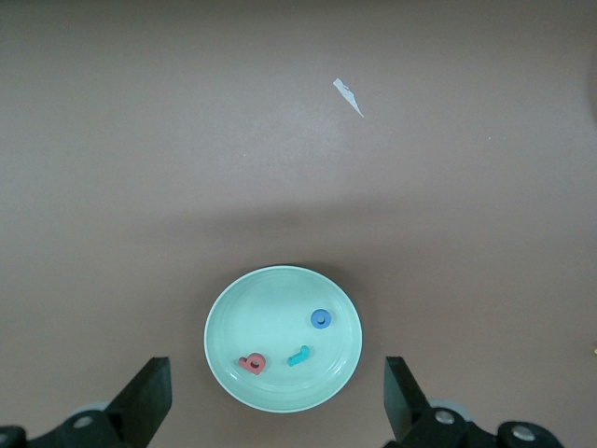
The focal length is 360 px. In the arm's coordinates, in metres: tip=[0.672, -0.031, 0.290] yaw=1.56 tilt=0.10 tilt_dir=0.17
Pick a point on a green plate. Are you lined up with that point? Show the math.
Green plate: pixel (275, 298)
Where the gripper would land: (288, 233)
Error right in the picture ≈ -0.019 m
Error up in the picture ≈ -0.083 m
Picture right, in the arm's axes = (cos(yaw), sin(yaw)) = (cos(1.56), sin(1.56)) = (0.011, 1.000)
Picture up, in the arm's axes = (-sin(yaw), cos(yaw)) = (-1.000, 0.011)
Move = error right × picture right + error up × picture up = -0.019 × (0.011, 1.000) + (-0.083) × (-1.000, 0.011) = (0.083, -0.020) m
New position = tip + move = (0.672, -0.031) + (0.083, -0.020) = (0.755, -0.051) m
Distance to move = √(0.083² + (-0.020)²) = 0.085 m
Lined up (within 0.02 m)? 0.085 ≥ 0.02, so no
